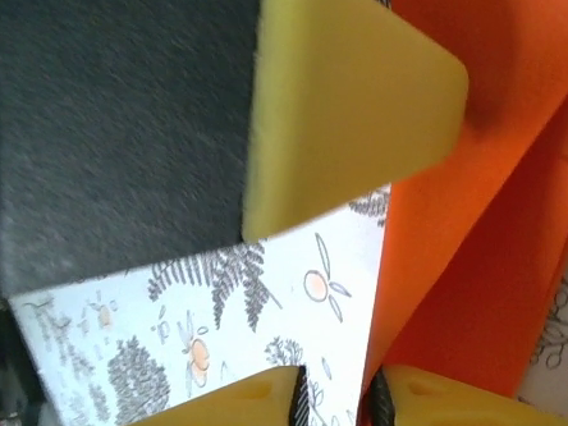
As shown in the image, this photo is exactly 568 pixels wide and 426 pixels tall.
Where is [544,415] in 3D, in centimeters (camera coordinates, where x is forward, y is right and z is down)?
(6.7, 3.6, 2.8)

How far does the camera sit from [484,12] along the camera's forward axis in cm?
8.5

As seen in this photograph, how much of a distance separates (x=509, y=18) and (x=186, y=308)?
0.141 m

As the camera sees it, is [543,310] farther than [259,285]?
No

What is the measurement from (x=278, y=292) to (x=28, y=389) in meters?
0.253

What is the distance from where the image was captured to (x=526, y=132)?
0.081 metres

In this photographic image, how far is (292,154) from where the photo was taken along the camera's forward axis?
0.187 ft

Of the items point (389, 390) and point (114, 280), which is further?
point (114, 280)

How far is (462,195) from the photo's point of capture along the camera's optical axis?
0.296 feet

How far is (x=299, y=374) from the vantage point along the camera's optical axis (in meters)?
0.090

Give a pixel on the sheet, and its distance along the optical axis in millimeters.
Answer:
[522,44], 80 millimeters

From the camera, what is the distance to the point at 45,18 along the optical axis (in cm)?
4.8

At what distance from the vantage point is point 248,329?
15.5cm

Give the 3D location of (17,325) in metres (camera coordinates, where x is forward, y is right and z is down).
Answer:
(0.356, -0.179, 0.076)

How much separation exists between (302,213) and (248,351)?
4.11 inches

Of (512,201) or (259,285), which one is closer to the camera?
(512,201)

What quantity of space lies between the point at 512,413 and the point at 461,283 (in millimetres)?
30

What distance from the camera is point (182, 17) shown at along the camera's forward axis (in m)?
0.050
